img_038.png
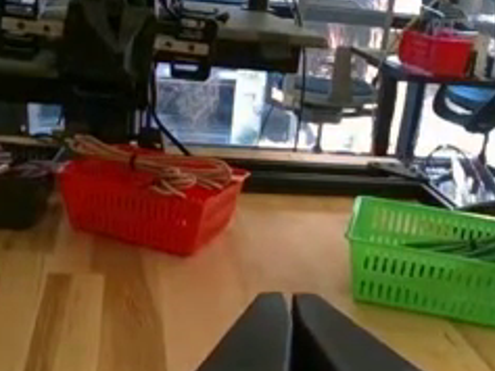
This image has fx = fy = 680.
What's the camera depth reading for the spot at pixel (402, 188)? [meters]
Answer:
0.818
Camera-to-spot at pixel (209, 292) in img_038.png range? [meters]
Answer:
0.536
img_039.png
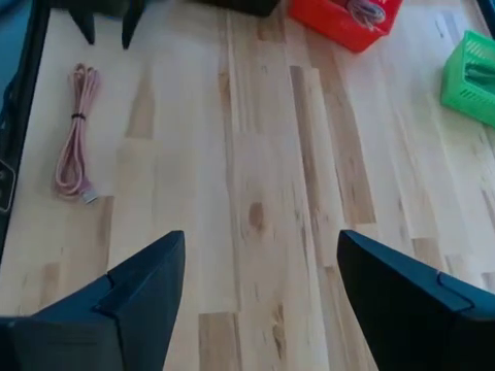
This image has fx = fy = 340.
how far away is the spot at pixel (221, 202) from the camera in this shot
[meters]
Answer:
0.378
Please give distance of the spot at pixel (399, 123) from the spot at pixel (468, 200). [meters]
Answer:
0.142
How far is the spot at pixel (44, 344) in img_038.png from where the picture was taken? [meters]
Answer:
0.440
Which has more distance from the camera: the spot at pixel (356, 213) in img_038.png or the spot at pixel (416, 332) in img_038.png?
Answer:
spot at pixel (356, 213) in img_038.png
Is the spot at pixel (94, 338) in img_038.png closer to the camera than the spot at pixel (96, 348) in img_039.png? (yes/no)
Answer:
No.
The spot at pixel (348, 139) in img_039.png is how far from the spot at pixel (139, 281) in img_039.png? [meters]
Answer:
0.426
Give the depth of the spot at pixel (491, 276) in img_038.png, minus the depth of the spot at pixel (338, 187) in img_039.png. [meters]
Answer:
0.083
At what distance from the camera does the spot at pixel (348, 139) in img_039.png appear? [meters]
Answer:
0.455
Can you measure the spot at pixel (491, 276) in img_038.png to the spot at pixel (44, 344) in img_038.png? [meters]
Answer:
0.326
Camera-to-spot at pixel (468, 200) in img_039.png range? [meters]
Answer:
0.470
